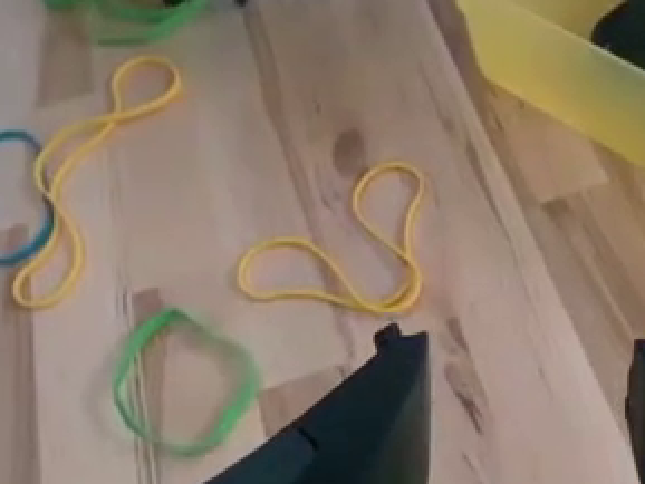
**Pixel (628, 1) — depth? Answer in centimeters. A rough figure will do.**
34 centimeters

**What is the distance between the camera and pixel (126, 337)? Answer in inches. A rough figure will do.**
13 inches

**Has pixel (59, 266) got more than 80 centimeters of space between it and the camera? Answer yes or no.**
no

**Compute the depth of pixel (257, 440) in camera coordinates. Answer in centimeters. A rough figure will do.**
30 centimeters

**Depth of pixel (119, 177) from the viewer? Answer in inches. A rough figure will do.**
15 inches

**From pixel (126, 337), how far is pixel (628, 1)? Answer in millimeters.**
285 millimeters

